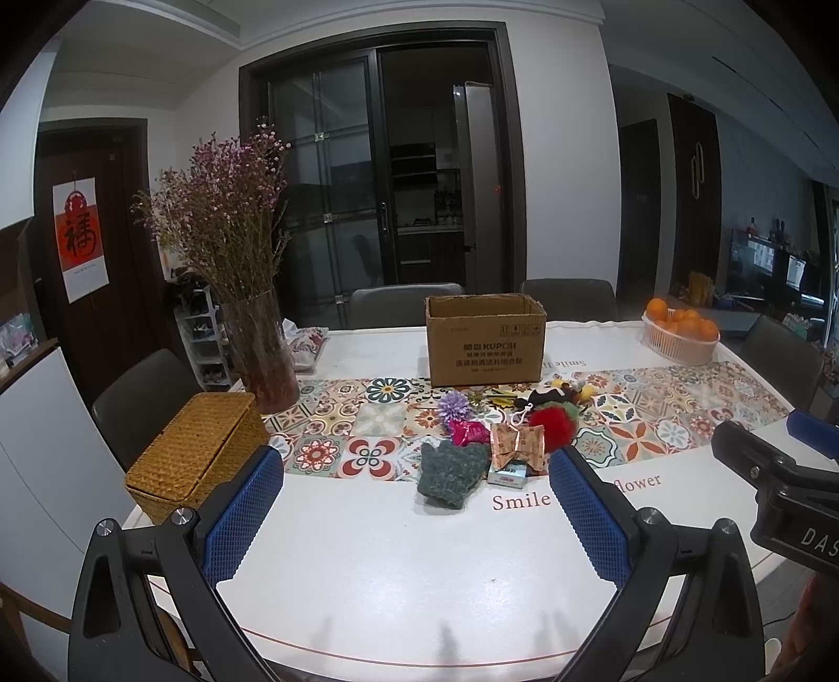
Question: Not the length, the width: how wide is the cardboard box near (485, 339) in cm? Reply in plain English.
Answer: I'd put it at 22.9 cm.

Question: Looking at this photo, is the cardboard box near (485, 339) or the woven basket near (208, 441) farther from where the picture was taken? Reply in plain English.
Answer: The cardboard box is further.

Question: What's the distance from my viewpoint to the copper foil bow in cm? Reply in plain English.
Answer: About 40.9 cm from the camera.

